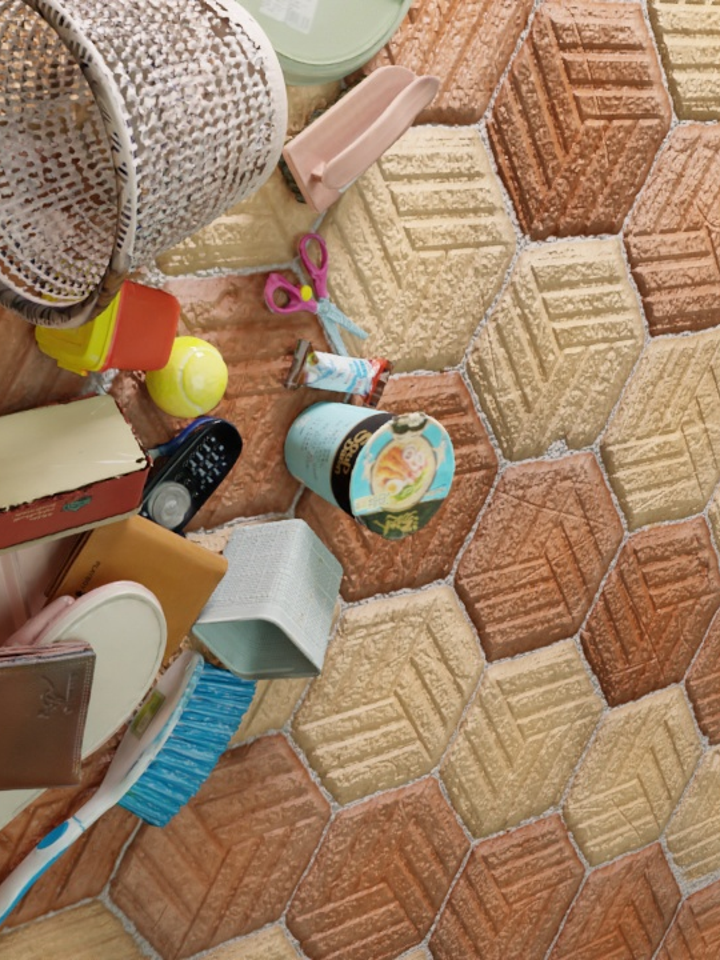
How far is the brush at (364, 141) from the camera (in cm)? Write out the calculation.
Opposite edges: (303, 200), (430, 75)
True size across the line of sight ~ 14.5 cm
Size in pixels = sqrt((430 - 303)**2 + (200 - 75)**2) = 178 px
Focal length ~ 1220 px
Depth = focal length * true size / size in pixels = 1220 * 14.5 / 178 = 99.4 cm
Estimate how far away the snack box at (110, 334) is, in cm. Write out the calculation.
Opposite edges: (34, 331), (178, 324)
True size across the line of sight ~ 10.8 cm
Size in pixels = sqrt((178 - 34)**2 + (331 - 324)**2) = 144 px
Depth = focal length * true size / size in pixels = 1220 * 10.8 / 144 = 91.5 cm
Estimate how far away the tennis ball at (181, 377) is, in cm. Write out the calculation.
Opposite edges: (216, 347), (163, 411)
True size across the line of sight ~ 6.6 cm
Size in pixels = sqrt((216 - 163)**2 + (411 - 347)**2) = 83 px
Depth = focal length * true size / size in pixels = 1220 * 6.6 / 83 = 97.0 cm
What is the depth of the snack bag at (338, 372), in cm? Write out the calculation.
Opposite edges: (292, 363), (385, 384)
True size across the line of sight ~ 8.4 cm
Size in pixels = sqrt((385 - 292)**2 + (384 - 363)**2) = 95 px
Depth = focal length * true size / size in pixels = 1220 * 8.4 / 95 = 107.9 cm
